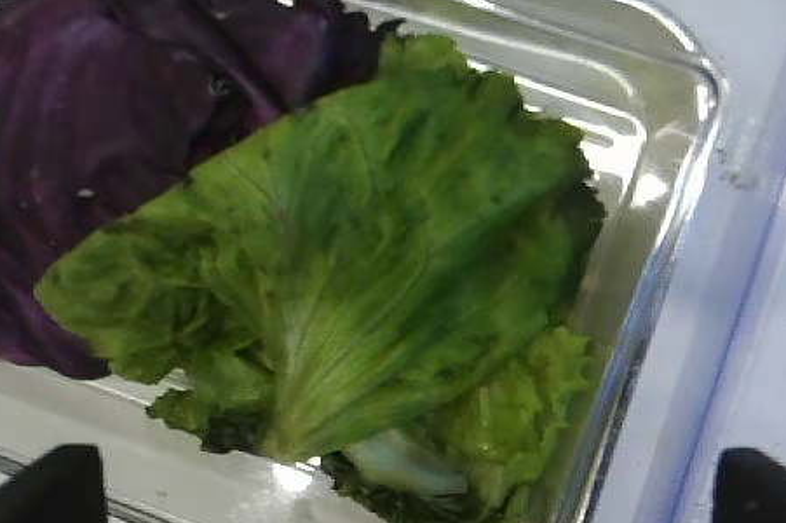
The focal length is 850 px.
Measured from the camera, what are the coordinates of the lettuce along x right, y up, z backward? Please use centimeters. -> -1.3, 0.4, -19.3
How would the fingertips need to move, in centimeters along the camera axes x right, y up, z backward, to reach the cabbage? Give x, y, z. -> -8.1, 7.1, -7.8
